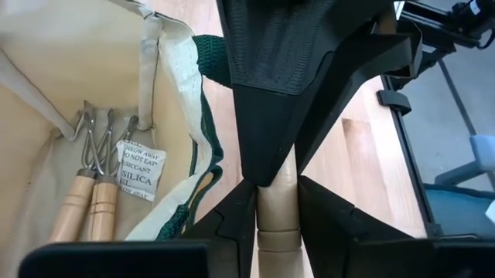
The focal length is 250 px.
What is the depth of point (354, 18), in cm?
7.6
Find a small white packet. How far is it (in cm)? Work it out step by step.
Position in the image: (141, 159)
Edge pixels: (129, 192), (142, 145)
Apparent size = sqrt((142 - 129)^2 + (192 - 145)^2) = 49 px
Physical size: about 4.3 cm
Depth = focal length * physical size / apparent size = 250 * 4.3 / 49 = 21.9 cm
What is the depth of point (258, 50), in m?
0.086
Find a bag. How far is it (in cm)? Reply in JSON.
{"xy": [129, 60], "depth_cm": 18.1}
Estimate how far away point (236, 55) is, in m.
0.088
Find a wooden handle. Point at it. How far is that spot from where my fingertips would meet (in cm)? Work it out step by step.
Where the fingertips would meet: at (272, 185), depth: about 11.0 cm
Wooden handle: at (74, 205), depth: about 20.0 cm
Forward = object depth - fingertip depth = 20.0 - 11.0 = 9.0 cm
Right of the fingertips: about -15.1 cm
Down from the fingertips: about 3.3 cm
Distance = sqrt(forward^2 + right^2 + down^2) = sqrt(9.0^2 + (-15.1)^2 + 3.3^2) = 17.9 cm
